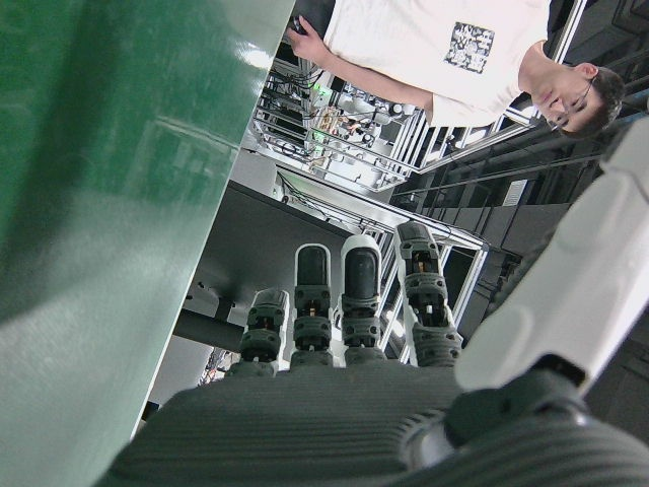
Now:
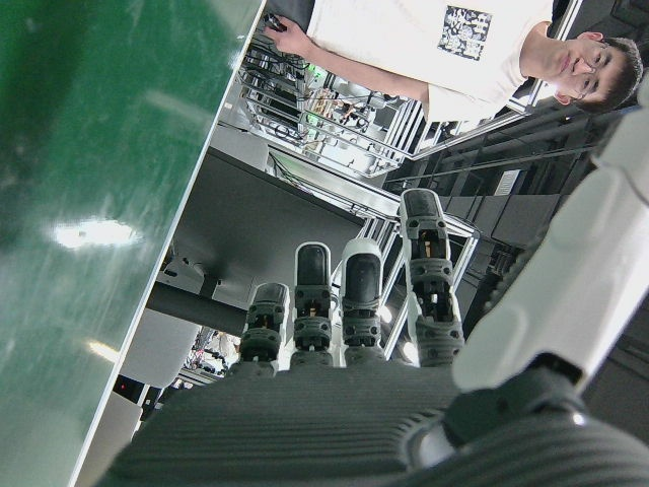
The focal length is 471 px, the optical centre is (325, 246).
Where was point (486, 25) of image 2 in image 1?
[489, 41]
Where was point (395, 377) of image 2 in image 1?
on the gripper
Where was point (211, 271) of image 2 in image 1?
[225, 294]
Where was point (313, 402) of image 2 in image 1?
on the gripper
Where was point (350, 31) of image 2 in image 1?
[352, 54]
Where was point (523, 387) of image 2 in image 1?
on the gripper
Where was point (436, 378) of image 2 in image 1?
on the gripper
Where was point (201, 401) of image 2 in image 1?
on the gripper
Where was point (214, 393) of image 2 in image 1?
on the gripper
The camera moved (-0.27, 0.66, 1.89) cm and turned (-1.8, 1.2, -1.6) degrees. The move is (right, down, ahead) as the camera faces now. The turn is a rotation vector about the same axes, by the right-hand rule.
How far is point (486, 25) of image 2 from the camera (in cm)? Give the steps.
Same point in image 1: (489, 41)
Lens distortion: small
Without the rotation = (489, 41) rotated by (1.8, -1.2, 1.6) degrees = (486, 29)
Disparity in y = 29 - 25 = 4 px, too small to triangulate
Depth ~ 127.5 cm
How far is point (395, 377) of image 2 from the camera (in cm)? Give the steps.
Same point in image 1: it moves with the camera, so can't triangulate
Depth ~ 9.8 cm
